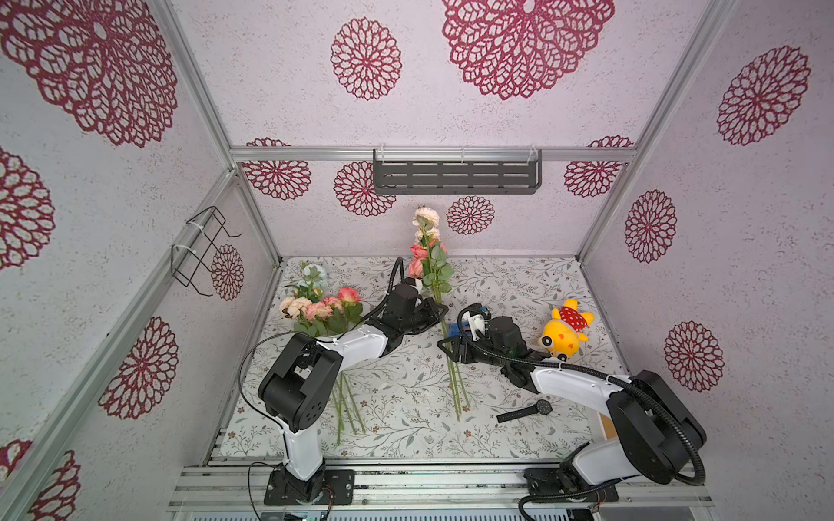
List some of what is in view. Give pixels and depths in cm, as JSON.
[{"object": "black wristwatch", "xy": [543, 407], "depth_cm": 87.3}, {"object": "yellow plush toy", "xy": [562, 335], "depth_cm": 93.3}]
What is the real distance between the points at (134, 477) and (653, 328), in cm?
130.4
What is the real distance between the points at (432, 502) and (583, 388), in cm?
45.4
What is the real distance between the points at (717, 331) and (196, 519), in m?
1.244
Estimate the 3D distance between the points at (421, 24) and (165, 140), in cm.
62.8
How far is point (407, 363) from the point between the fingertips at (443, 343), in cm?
15.7
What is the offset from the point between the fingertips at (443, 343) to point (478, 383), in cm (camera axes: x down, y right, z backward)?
12.4, 10.5, -5.2
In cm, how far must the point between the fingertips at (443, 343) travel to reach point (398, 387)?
18.9
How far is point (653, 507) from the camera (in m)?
0.739
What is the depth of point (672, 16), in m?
0.722
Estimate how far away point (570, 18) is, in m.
0.723
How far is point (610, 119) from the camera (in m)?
0.897
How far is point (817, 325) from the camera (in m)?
0.547
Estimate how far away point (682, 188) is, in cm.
82.1
